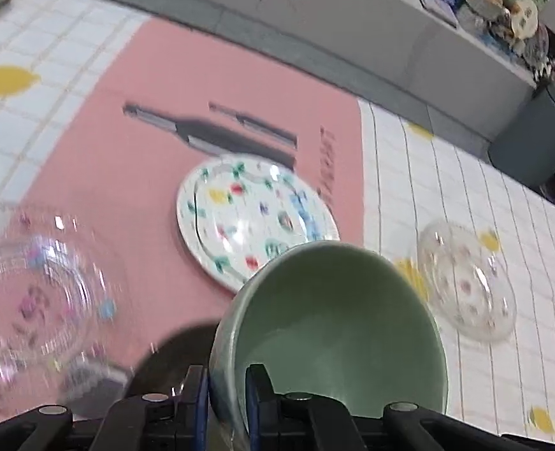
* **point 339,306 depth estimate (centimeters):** 19.5
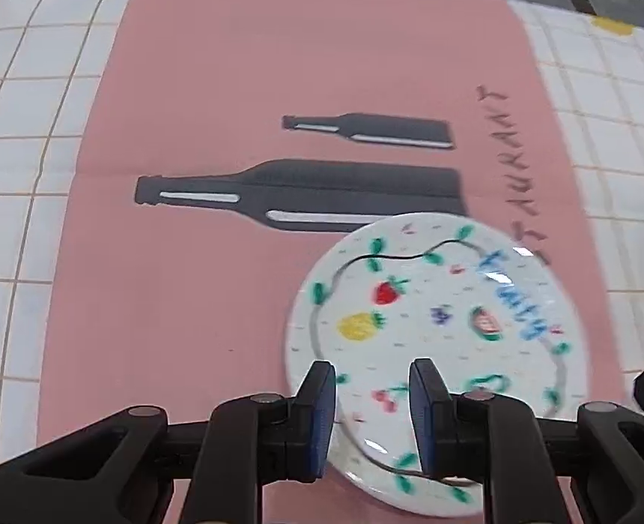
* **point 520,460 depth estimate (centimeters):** 7.6
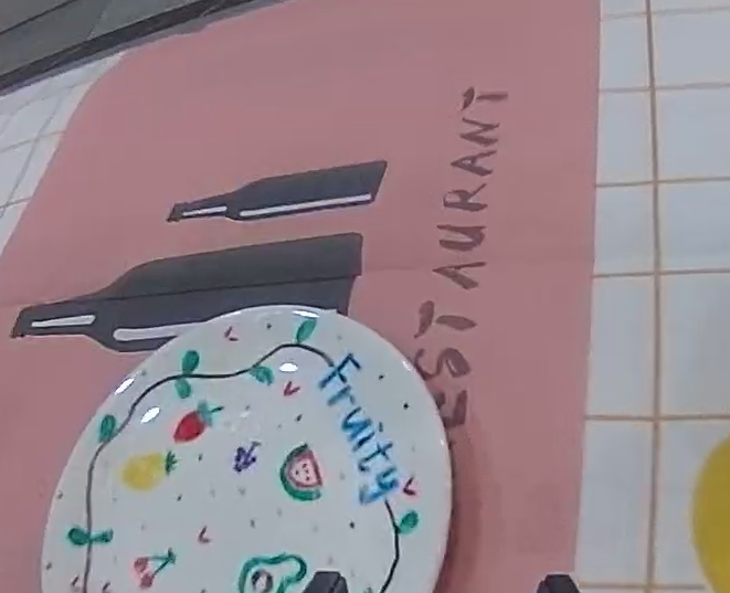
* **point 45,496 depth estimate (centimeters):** 30.2
